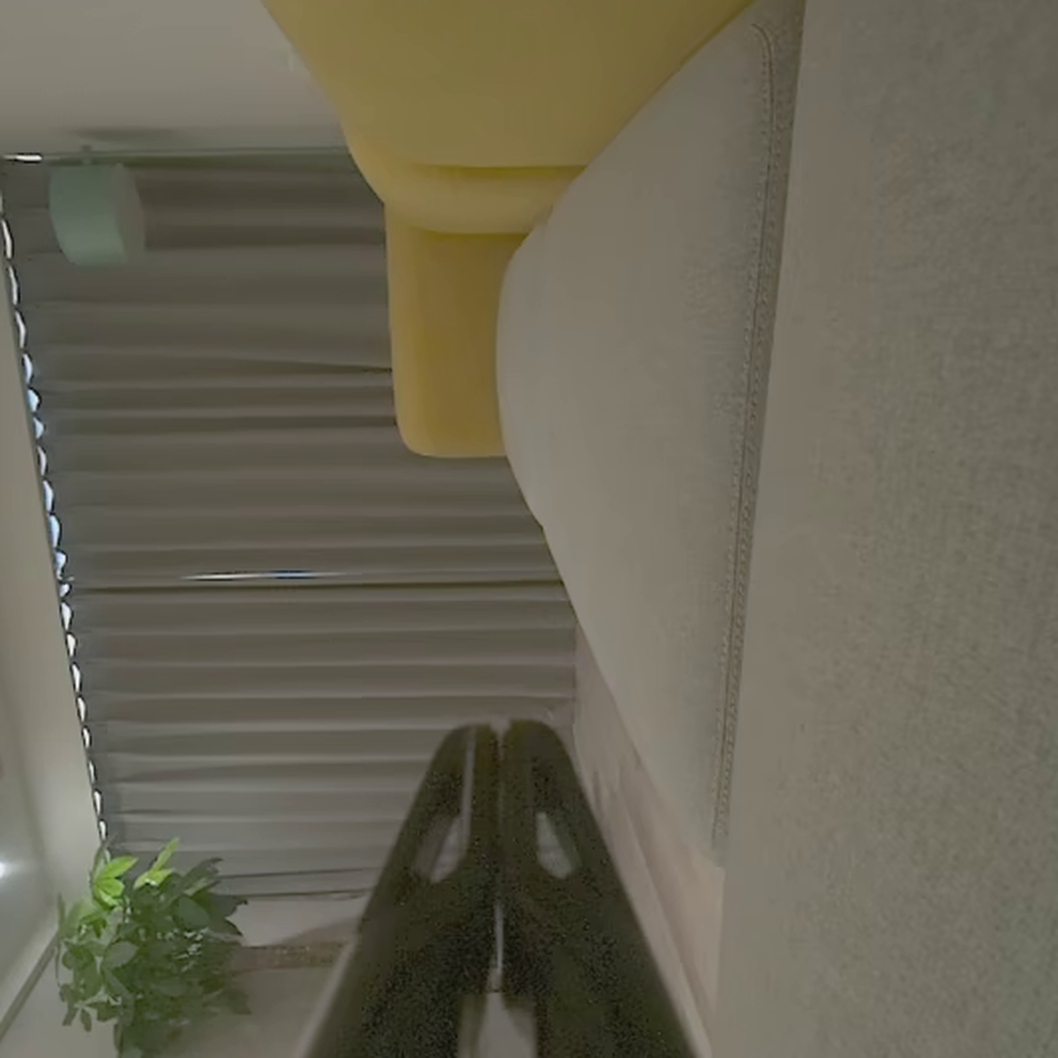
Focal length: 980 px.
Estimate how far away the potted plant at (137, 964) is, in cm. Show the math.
Physical size ≈ 59.0 cm
Endpoints: (56, 968), (231, 961)
Size in the image = √((231 - 56)² + (968 - 961)²) = 175 px
Depth = focal length · physical size / size in the image = 980 · 59.0 / 175 = 330.4 cm
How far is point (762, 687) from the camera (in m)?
0.395
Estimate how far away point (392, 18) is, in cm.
70.1
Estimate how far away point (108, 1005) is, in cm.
337.6
